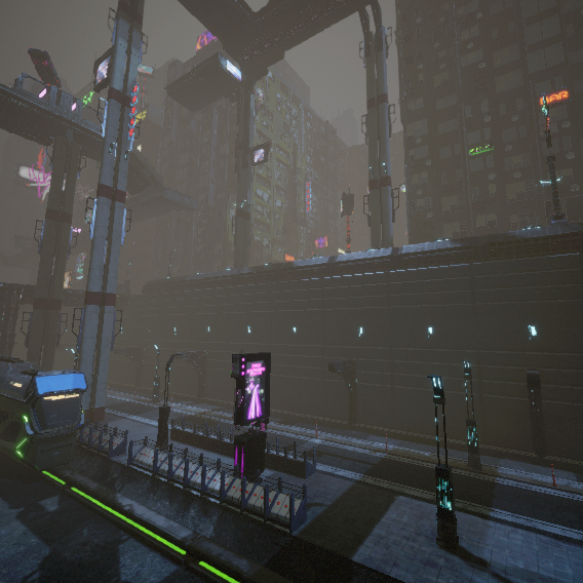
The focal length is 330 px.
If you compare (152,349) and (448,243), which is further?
(152,349)

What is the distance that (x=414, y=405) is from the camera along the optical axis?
24.1 meters

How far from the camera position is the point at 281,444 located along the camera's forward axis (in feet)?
70.5

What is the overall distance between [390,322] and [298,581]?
58.9 ft

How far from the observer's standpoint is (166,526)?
1349 cm

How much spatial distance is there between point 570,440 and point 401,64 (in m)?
39.9

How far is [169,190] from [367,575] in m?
47.6

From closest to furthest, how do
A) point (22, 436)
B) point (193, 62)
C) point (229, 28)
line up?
point (22, 436) < point (229, 28) < point (193, 62)

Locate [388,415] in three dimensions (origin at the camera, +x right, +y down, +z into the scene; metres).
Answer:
(7.40, 9.34, 25.08)

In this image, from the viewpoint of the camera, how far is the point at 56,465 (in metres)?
19.4

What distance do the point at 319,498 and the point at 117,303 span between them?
135ft

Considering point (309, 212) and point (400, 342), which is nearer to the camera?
point (400, 342)

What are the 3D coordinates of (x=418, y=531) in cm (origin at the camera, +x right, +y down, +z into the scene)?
(465, 873, 1222)

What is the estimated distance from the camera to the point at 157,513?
47.2ft

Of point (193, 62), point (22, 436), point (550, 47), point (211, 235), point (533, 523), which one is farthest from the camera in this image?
point (193, 62)

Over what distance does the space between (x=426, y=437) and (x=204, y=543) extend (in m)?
16.1

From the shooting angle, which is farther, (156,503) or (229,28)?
(229,28)

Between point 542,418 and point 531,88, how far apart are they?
2941 cm

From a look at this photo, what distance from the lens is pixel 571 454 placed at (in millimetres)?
18751

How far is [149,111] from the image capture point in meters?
72.7

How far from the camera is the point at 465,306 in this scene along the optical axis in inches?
883

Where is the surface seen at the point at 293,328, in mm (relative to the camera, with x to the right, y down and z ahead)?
(189, 3436, 30816)

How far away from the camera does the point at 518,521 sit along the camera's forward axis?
41.5ft
